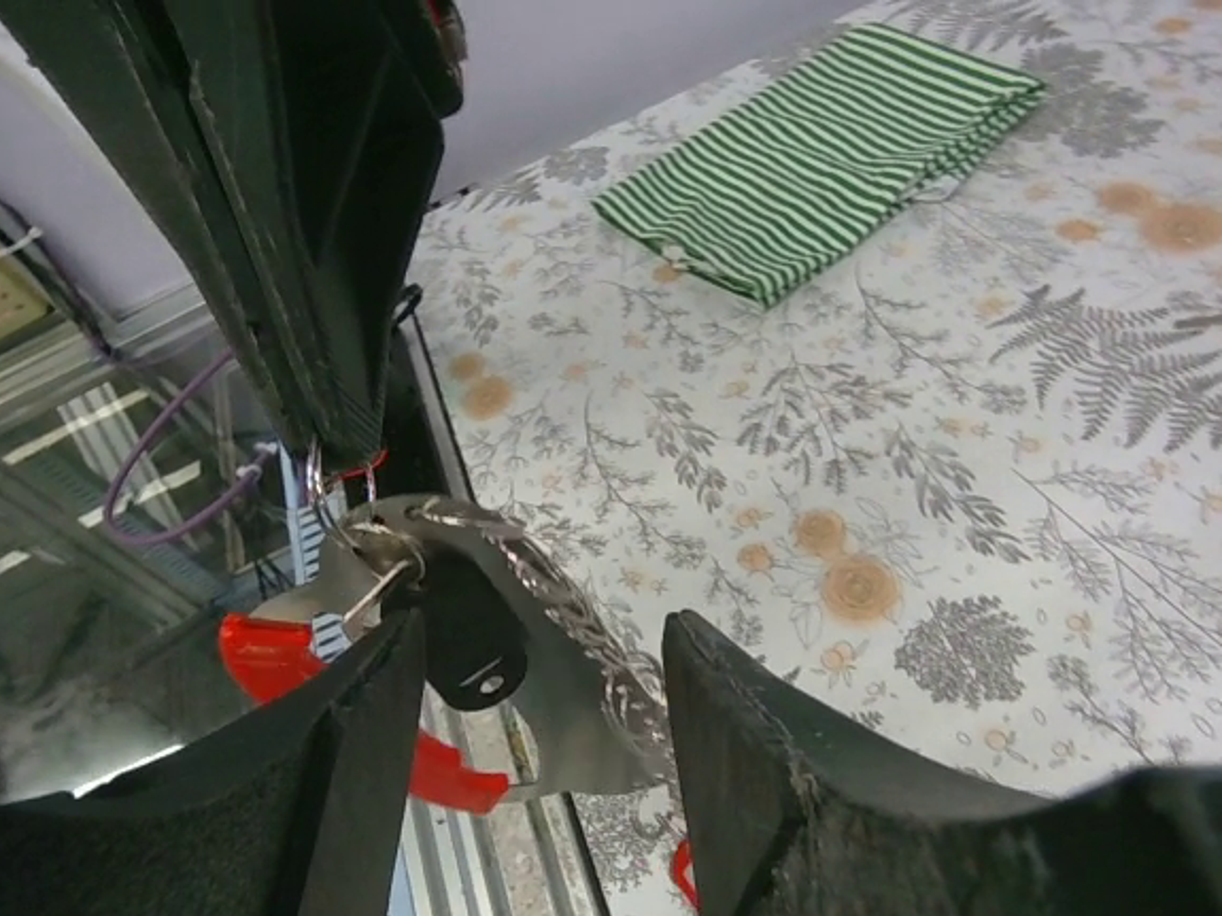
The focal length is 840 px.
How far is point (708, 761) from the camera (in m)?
0.108
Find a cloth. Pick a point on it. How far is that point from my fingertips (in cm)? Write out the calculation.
Where the fingertips would meet: pixel (545, 623), depth ≈ 14.9 cm
Cloth: pixel (889, 115), depth ≈ 61.5 cm
Ahead = object depth − fingertip depth = 61.5 − 14.9 = 46.6 cm
Right of the fingertips ≈ 25.4 cm
Down from the fingertips ≈ -32.0 cm
Straight-line distance = √(ahead² + right² + down²) = √(46.6² + 25.4² + (-32.0)²) = 62.0 cm
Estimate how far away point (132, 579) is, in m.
0.613
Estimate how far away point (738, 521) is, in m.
0.485
